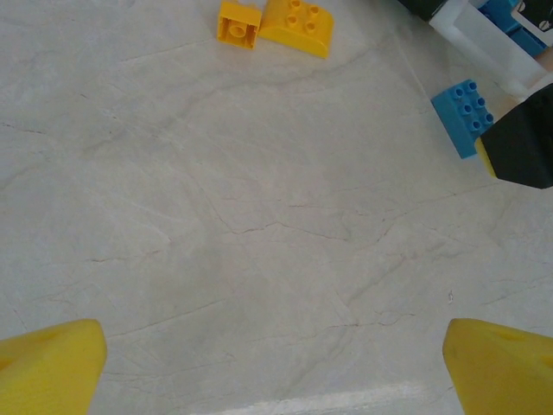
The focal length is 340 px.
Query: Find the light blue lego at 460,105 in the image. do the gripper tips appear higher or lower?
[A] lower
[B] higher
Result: [A]
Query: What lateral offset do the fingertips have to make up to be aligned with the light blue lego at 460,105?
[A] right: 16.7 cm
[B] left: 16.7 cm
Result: [A]
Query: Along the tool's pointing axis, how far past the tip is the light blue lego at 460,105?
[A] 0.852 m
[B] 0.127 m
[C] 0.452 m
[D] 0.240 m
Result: [D]
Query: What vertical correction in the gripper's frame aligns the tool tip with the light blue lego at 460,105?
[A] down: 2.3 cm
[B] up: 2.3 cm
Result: [B]
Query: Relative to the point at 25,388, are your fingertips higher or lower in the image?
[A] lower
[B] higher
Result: [B]
